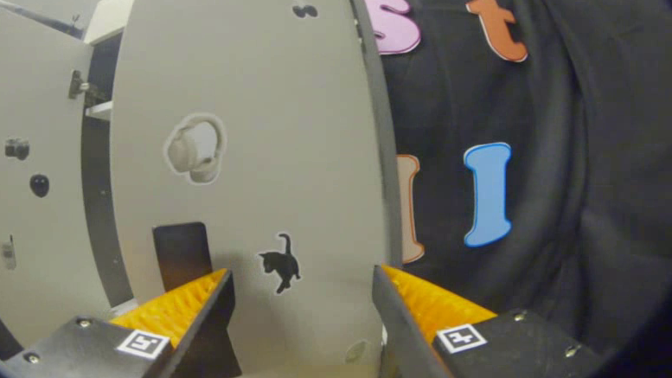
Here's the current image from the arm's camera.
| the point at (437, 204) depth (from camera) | 696 millimeters |
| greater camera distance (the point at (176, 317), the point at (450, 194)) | the point at (450, 194) |
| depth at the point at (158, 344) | 64 millimeters |
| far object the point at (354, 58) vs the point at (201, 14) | the point at (354, 58) |
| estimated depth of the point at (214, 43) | 164 millimeters |
